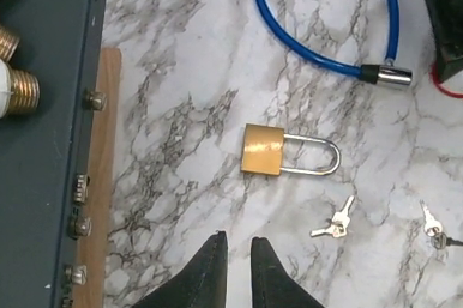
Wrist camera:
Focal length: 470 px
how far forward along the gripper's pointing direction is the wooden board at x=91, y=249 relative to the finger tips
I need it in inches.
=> 7.6 in
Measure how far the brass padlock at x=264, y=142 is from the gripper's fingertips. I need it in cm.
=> 39.7 cm
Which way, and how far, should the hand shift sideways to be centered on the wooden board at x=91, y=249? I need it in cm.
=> Left: 17.3 cm
